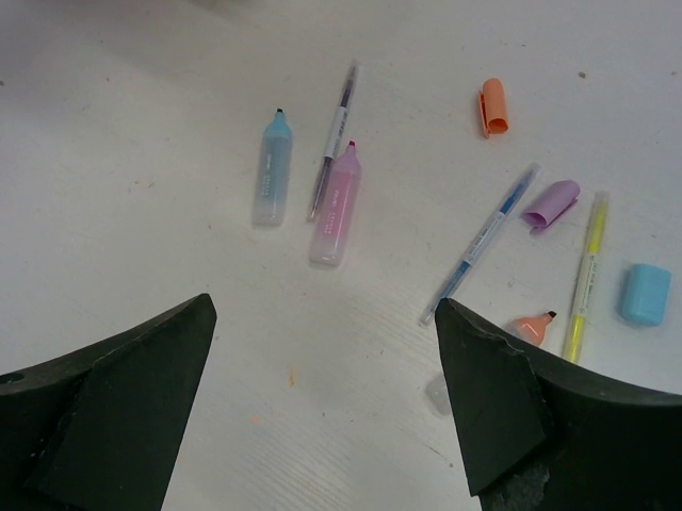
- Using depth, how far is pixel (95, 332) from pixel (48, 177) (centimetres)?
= 15.2
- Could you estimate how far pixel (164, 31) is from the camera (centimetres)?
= 39.8
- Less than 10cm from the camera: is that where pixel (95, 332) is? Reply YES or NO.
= NO
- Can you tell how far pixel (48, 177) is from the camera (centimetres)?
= 36.1
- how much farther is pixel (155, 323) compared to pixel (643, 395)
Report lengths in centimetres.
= 4.7
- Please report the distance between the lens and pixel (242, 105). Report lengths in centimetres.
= 36.6
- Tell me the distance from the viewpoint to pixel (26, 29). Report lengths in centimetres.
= 41.2
